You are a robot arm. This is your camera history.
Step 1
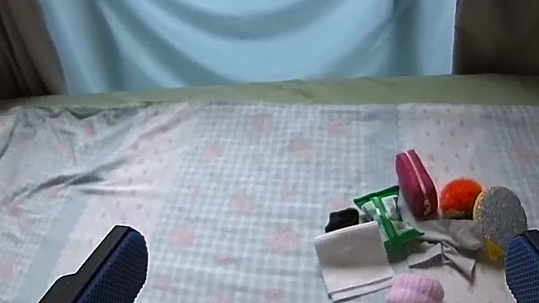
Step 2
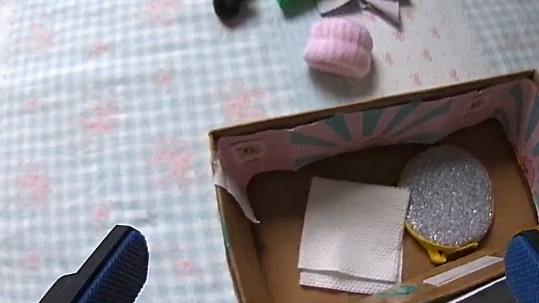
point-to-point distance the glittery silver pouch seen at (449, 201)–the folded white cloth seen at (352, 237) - 0.10 metres.
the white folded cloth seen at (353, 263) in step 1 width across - 0.10 metres.
